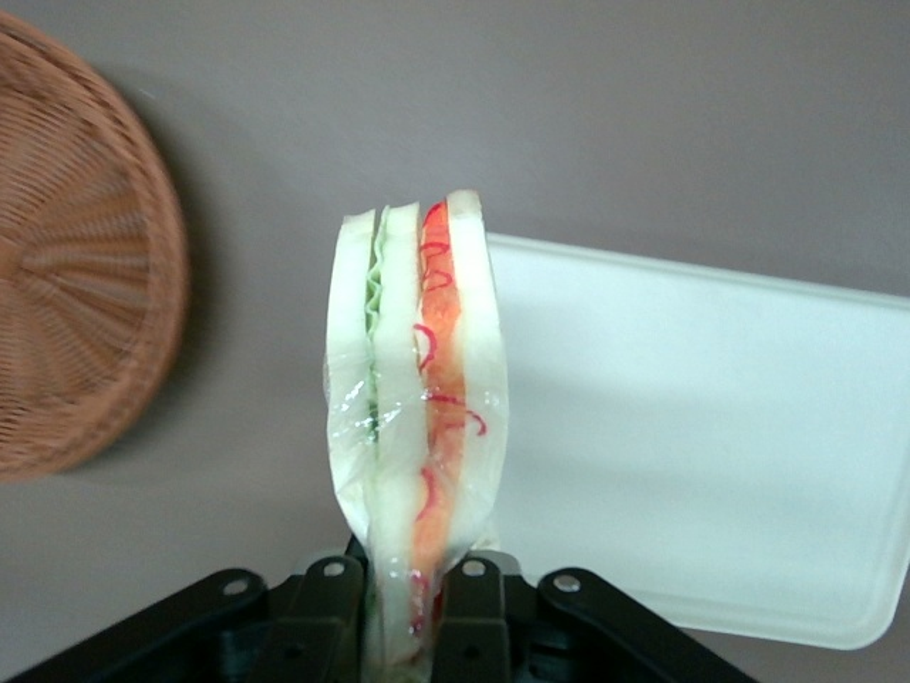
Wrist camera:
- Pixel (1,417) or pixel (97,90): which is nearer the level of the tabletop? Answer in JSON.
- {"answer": "pixel (1,417)"}
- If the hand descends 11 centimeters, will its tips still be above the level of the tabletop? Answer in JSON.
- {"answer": true}
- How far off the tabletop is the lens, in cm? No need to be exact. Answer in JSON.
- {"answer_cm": 39}
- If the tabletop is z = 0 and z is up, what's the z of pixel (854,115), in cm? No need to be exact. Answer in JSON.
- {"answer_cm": 0}
